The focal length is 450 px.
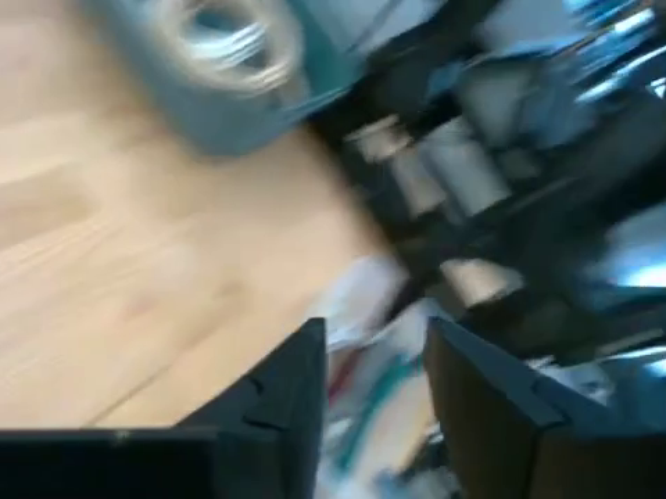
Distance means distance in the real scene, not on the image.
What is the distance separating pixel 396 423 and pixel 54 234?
15.01 inches

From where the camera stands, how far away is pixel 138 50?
40.6 centimetres

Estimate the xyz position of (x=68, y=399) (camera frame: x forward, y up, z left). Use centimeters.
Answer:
(31.8, -10.8, 19.0)

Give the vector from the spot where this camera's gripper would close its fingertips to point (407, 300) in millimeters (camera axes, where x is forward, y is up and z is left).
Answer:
(460, -44, -84)

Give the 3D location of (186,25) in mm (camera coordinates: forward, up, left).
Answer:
(442, 221, 144)

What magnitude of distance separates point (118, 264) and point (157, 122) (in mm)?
161

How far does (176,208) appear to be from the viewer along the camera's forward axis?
1.412 ft

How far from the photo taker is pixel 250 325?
431 mm

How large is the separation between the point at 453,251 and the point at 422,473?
251 millimetres

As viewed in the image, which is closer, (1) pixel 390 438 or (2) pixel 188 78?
(2) pixel 188 78

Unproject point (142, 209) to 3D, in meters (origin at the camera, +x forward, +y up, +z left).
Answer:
(0.408, 0.036, 0.174)

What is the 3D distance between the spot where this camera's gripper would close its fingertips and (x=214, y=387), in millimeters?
315

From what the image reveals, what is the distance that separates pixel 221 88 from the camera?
40.1 cm

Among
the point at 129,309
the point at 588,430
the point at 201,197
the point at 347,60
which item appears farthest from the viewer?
the point at 347,60

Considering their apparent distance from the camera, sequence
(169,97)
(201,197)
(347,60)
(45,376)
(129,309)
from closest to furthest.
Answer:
1. (45,376)
2. (129,309)
3. (169,97)
4. (201,197)
5. (347,60)

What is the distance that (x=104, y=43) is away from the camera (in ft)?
1.473

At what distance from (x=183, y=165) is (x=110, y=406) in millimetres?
237

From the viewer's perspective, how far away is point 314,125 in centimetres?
59.1

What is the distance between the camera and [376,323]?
1.714ft

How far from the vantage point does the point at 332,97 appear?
496 millimetres

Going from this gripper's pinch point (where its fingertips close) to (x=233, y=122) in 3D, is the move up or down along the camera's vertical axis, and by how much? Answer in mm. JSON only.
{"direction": "up", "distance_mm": 139}

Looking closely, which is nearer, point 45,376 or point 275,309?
point 45,376

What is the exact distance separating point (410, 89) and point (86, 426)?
442mm

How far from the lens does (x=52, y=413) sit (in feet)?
1.015

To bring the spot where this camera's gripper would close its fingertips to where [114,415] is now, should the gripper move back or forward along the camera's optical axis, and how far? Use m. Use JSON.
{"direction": "forward", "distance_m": 0.223}

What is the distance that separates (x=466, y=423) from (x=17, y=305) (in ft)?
1.145
